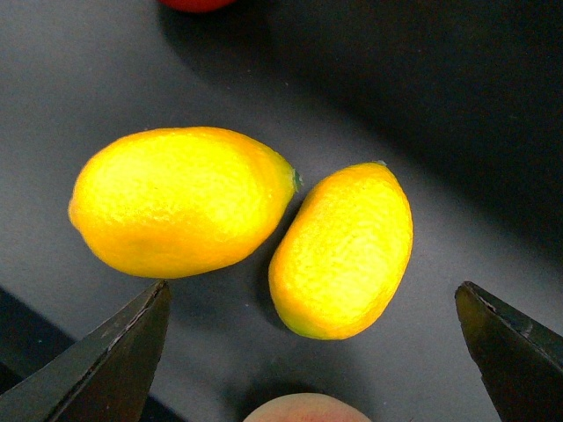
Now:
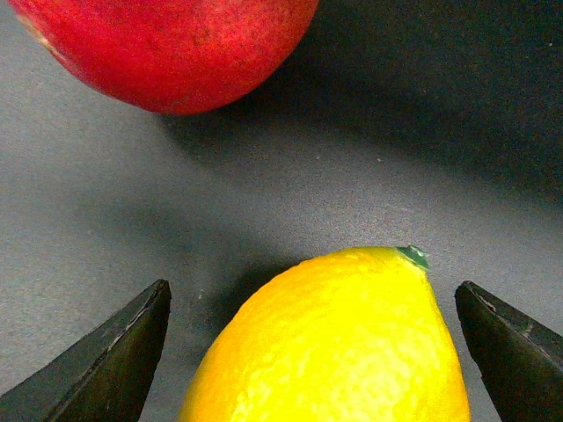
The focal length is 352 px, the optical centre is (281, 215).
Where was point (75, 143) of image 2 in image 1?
[109, 35]
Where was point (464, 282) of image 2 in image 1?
on the gripper
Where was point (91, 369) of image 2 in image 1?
on the gripper
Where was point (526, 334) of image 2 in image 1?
on the gripper
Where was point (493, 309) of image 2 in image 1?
on the gripper
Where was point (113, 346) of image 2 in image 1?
on the gripper
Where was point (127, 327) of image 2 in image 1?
on the gripper
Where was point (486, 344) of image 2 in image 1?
on the gripper
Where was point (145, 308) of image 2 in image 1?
on the gripper
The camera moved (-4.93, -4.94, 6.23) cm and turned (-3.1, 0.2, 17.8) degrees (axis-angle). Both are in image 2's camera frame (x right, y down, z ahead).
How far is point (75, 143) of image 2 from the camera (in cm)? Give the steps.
Match in image 1: (109, 35)
Lens distortion: small
Without the rotation = (109, 35) rotated by (3.1, -0.2, -17.8) degrees = (52, 74)
Shift in y = 74 - 143 = -69 px
Pixels from centre = 74 - 215 = -141 px
Depth = (focal length * move down - pixels from centre * move ahead) / shift = (352 * (-4.94) - (-141) * 6.23) / (-69) = (-1738.88 - (-878.43)) / (-69) = -860.45 / (-69) = 12.5 cm
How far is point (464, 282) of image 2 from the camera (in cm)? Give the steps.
Match in image 1: it moves with the camera, so can't triangulate
Depth by eye ~ 10.3 cm
